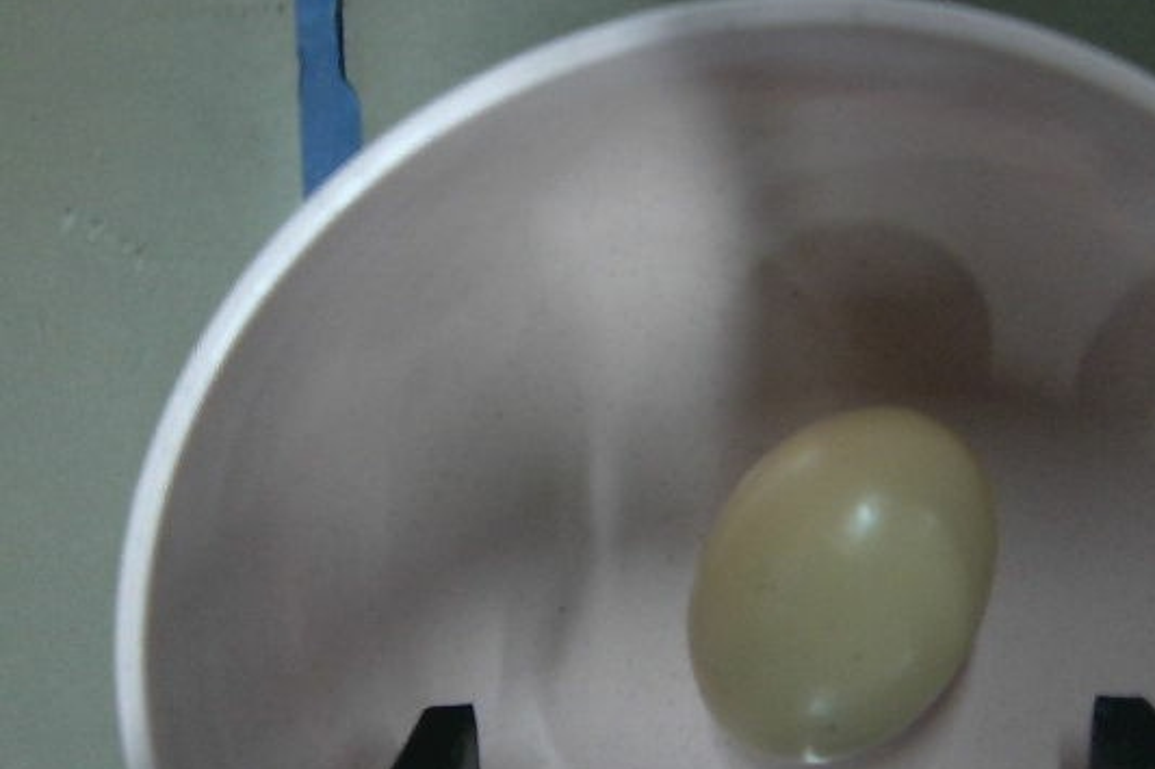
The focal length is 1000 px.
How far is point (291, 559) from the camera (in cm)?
13.7
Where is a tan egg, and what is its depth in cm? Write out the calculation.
Pixel: (850, 553)
Edges: (784, 757), (900, 410)
Span in pixels = sqrt((900 - 784)^2 + (757 - 410)^2) = 366 px
Real span: about 5.6 cm
Distance from the camera = focal length * real span / span in pixels = 1000 * 5.6 / 366 = 15.3 cm
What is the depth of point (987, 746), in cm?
16.7
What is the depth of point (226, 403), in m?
0.12
